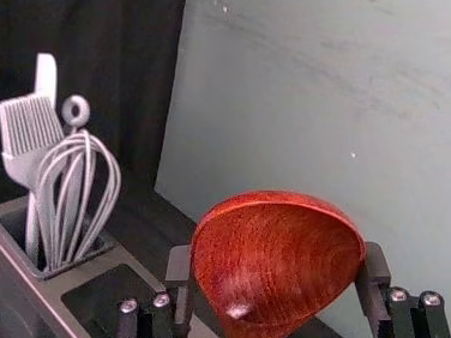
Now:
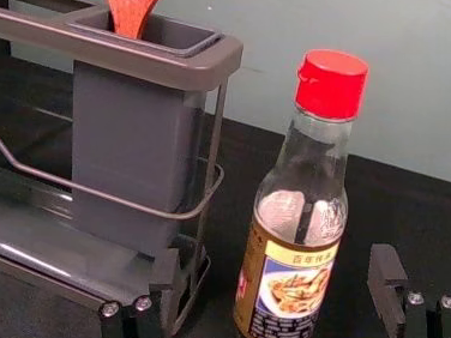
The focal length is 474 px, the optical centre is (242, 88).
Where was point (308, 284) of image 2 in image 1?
out of view
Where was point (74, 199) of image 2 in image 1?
out of view
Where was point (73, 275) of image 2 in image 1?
out of view
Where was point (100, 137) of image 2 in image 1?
out of view
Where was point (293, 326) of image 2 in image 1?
out of view
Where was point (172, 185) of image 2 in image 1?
out of view
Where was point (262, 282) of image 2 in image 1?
out of view
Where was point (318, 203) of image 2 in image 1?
out of view
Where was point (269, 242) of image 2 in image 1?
out of view
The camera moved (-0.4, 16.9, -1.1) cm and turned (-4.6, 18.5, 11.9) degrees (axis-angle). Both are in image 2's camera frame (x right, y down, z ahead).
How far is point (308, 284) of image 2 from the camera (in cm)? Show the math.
Same point in image 1: out of view, so can't triangulate
Estimated depth ≈ 22.8 cm
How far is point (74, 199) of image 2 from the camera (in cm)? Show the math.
Same point in image 1: out of view, so can't triangulate
Estimated depth ≈ 25.6 cm
